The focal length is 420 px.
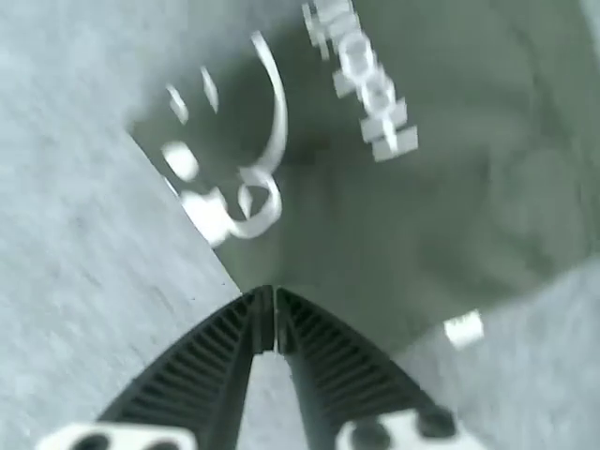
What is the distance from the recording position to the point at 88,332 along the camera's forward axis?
8.82 inches

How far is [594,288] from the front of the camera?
20.7 centimetres

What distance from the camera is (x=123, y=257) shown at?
0.706 feet

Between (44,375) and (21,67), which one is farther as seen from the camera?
(44,375)

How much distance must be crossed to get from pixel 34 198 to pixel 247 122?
0.374 feet

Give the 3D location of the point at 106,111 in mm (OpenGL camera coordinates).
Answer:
(-91, 55, -202)

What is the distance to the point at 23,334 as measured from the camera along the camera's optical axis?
0.226m

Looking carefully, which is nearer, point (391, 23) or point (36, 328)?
point (391, 23)

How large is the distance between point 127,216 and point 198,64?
8.1 cm

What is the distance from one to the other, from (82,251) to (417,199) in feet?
0.554

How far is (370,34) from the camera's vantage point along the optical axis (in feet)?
0.626

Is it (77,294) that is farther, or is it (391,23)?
(77,294)

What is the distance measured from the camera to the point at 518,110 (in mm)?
193

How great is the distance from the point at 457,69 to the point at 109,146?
0.167 metres

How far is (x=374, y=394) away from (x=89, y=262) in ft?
0.589

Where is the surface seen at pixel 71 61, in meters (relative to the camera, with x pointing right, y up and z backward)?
(-0.107, 0.077, -0.200)

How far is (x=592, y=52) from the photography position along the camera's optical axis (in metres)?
0.187

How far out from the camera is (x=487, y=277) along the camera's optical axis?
0.208m

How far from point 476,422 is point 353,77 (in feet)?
0.614

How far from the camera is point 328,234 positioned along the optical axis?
0.682 feet

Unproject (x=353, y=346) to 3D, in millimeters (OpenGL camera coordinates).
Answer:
(13, -29, -101)
